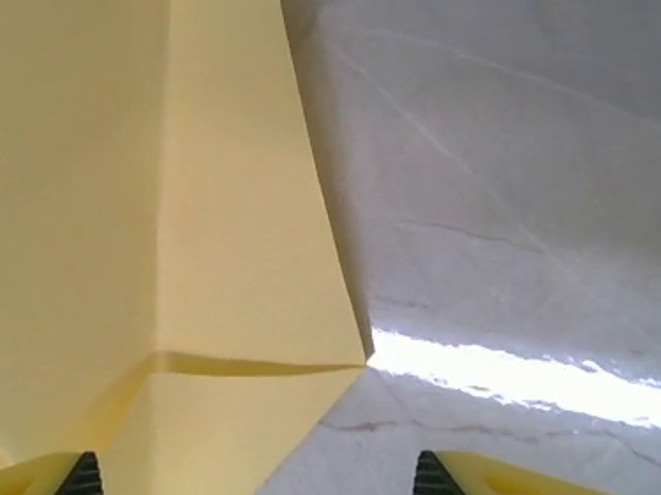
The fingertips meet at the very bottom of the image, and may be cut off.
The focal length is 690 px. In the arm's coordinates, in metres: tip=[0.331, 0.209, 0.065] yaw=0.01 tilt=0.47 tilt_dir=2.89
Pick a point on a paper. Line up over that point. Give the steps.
Paper: pixel (44, 191)
Going straight down, the gripper lands at: (375, 318)
Error right in the picture: about -0.058 m
Error up in the picture: about 0.028 m
Picture right, in the arm's axes = (cos(yaw), sin(yaw)) = (cos(0.01), sin(0.01)) = (1.000, 0.010)
Picture up, in the arm's axes = (-sin(yaw), cos(yaw)) = (-0.010, 1.000)
Move = error right * picture right + error up * picture up = -0.058 * (1.000, 0.010) + 0.028 * (-0.010, 1.000) = (-0.058, 0.027) m
Target = tip + move = (0.331, 0.209) + (-0.058, 0.027) = (0.273, 0.236) m
Distance to move = sqrt((-0.058)^2 + 0.027^2) = 0.064 m
Lined up already (within 0.02 m)? 0.064 >= 0.02, so no
